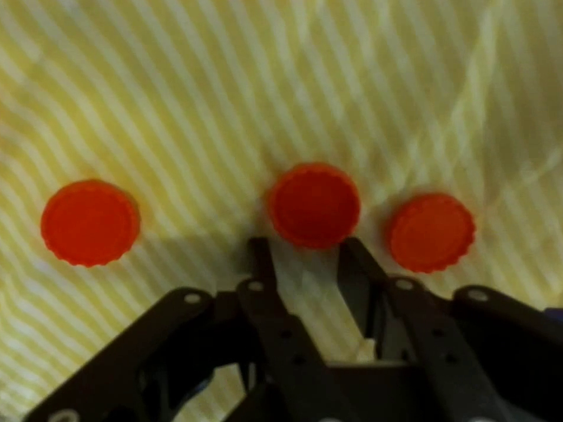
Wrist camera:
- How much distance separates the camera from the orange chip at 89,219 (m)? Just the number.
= 0.147
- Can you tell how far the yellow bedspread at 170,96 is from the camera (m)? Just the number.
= 0.134
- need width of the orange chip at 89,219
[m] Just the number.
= 0.031
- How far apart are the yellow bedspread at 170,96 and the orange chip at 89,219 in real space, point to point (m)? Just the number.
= 0.050
